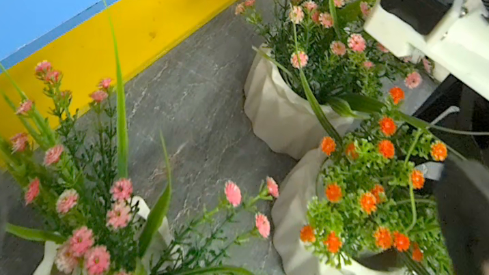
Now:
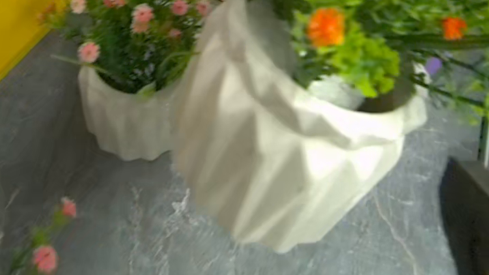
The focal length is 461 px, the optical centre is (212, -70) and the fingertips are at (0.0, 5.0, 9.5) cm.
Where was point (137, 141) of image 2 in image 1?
[290, 139]
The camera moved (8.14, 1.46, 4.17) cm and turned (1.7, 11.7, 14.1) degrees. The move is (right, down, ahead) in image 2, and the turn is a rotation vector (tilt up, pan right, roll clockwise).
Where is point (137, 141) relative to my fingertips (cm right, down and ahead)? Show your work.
Same point in image 1: (290, 139)
Lens distortion: small
Without the rotation = (290, 139) rotated by (-1.7, -11.7, -14.1) degrees = (246, 137)
Parallax in x = 246 - 137 = 109 px
Pixels from centre = 246 - 212 = 34 px
Depth = (focal length * move right - pixels from centre * move ahead) / parallax = (461 * 8.14 - 34 * 4.17) / 109 = (3752.54 - 141.78) / 109 = 3610.76 / 109 = 33.1 cm
Right of the camera: about -5.4 cm
Down from the camera: about 14.2 cm
Offset = (right, down, depth) - fingertips = (-5.4, 14.2, 33.1) - (0.0, 5.0, 9.5) = (-5.4, 9.2, 23.6) cm
If I closed now, would that point be between the fingertips? no
